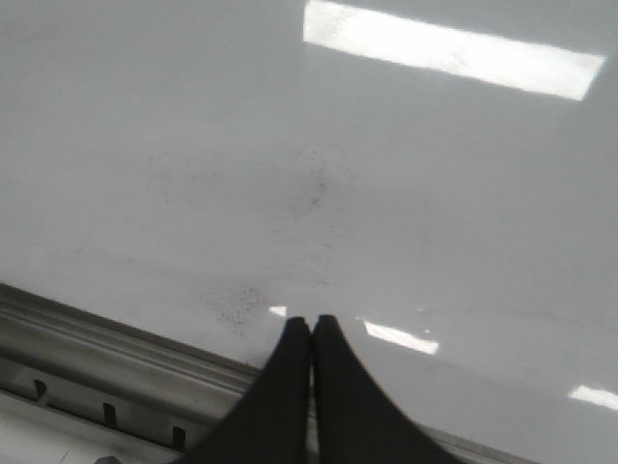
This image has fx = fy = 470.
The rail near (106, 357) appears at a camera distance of 15.1 cm.
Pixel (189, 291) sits 15.8 cm from the camera.
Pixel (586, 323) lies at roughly 15.2 cm from the camera.
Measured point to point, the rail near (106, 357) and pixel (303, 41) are 12.2 cm apart.
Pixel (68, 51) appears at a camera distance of 16.8 cm.
